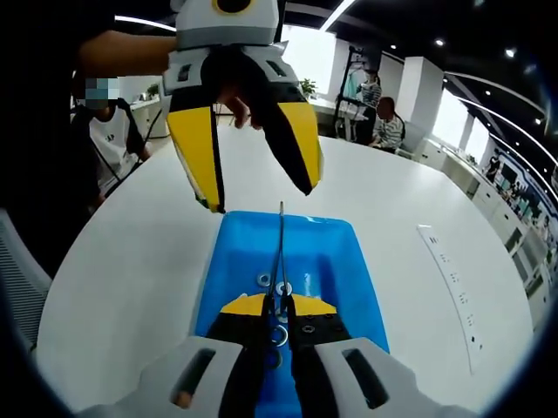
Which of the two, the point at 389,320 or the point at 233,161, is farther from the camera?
the point at 233,161

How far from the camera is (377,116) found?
5.496 feet

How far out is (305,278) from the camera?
0.583ft

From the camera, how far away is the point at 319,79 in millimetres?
3098

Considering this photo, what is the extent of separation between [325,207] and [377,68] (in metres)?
1.654

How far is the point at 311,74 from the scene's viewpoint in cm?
301.7

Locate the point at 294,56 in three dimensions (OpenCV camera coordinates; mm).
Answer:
(298, -3216, 2748)

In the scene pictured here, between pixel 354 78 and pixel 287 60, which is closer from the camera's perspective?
pixel 354 78

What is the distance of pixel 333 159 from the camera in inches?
17.51

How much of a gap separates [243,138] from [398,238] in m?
0.452

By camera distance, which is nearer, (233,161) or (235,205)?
(235,205)

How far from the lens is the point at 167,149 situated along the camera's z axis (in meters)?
0.398

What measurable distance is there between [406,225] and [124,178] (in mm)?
1033

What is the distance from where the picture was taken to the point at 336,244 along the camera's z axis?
18.1 centimetres

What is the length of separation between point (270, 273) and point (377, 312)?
10.5 centimetres

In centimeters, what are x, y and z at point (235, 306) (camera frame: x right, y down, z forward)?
(-2.3, 5.0, 8.8)

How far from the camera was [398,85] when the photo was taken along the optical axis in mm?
2680
